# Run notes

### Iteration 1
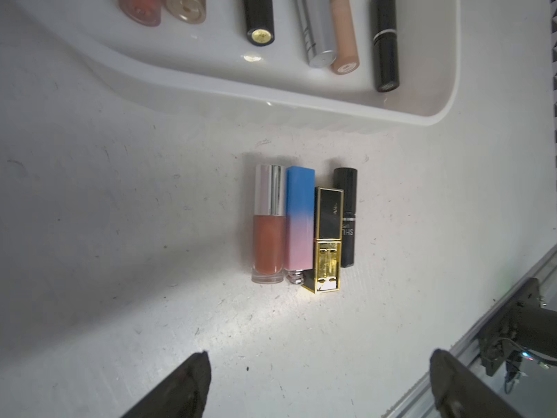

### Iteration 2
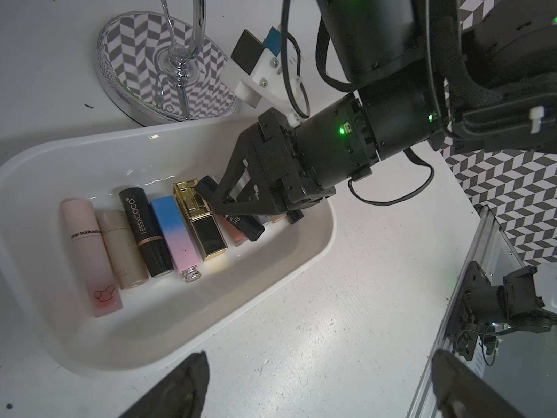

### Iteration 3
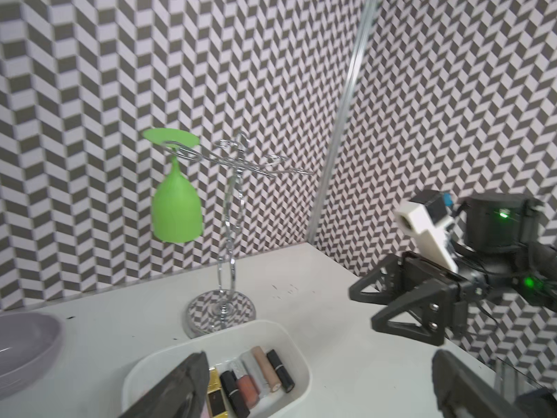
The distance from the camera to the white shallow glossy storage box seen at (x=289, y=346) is 422mm.
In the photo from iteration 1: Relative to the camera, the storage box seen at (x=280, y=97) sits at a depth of 122mm.
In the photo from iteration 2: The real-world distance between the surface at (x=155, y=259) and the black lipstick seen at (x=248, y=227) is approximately 91mm.
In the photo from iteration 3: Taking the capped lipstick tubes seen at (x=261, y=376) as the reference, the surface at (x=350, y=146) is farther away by 439mm.
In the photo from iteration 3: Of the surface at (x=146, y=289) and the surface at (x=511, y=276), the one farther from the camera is the surface at (x=146, y=289).
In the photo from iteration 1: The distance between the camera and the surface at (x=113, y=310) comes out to 147mm.
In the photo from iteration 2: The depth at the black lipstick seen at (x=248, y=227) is 258mm.
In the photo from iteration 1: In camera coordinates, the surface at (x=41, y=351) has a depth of 136mm.
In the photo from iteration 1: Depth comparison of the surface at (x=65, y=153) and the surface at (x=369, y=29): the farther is the surface at (x=369, y=29).
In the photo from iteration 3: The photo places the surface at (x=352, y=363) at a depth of 468mm.
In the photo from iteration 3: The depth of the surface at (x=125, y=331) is 469mm.
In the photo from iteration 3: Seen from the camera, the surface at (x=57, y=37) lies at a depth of 423mm.
